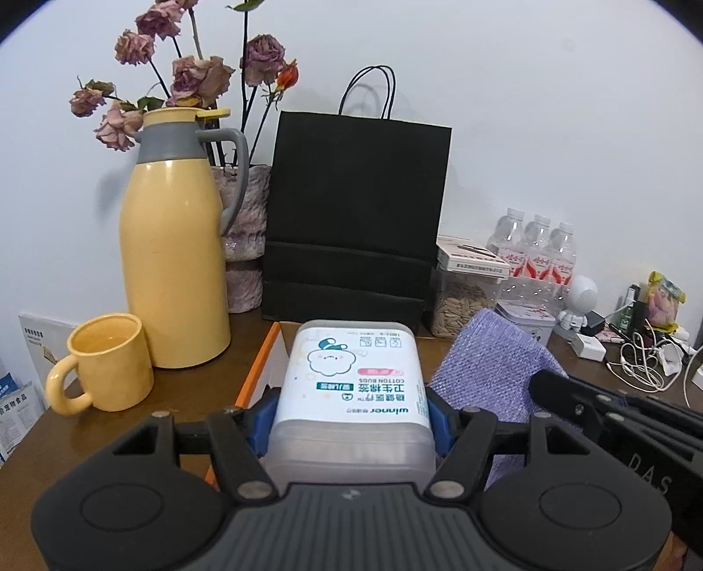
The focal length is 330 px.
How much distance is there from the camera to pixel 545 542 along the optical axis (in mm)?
39

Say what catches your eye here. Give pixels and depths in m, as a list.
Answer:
- cotton-bud tub (352,387): 0.117 m
- yellow mug (103,365): 0.253 m

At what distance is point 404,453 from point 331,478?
2.5 centimetres

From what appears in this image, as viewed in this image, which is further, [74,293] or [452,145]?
[74,293]

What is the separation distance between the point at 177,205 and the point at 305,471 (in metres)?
0.318

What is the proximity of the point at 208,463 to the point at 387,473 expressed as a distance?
8.80 inches

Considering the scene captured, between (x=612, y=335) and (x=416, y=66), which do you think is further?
(x=612, y=335)

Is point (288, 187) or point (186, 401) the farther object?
point (288, 187)

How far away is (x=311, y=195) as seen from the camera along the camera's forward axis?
443 millimetres

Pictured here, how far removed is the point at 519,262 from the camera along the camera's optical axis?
20.80 inches

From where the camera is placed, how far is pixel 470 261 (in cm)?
41.9

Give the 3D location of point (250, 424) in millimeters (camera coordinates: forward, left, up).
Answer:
(102, 34, -36)

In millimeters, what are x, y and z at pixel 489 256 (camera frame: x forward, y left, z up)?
(446, -203, 90)

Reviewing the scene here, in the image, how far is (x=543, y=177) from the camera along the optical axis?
505 mm

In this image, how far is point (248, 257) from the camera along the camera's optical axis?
474 millimetres

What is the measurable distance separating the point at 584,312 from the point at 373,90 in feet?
1.945

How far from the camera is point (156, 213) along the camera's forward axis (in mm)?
291

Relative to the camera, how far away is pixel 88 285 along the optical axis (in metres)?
0.616
